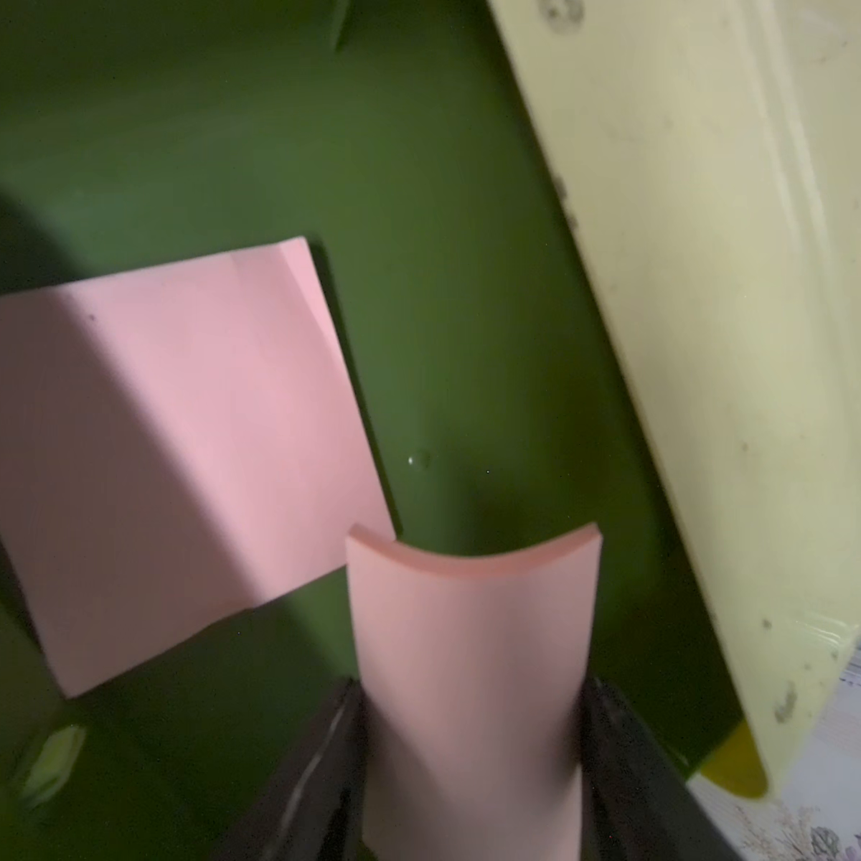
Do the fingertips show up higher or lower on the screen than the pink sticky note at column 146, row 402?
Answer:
Lower
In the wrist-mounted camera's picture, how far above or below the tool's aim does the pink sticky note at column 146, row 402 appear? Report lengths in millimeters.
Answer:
Up by 45 millimetres
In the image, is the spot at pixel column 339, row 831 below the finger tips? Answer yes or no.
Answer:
Yes
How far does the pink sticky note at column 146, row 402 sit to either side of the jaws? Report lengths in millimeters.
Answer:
Left by 72 millimetres
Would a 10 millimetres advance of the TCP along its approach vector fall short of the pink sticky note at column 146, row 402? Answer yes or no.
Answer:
Yes
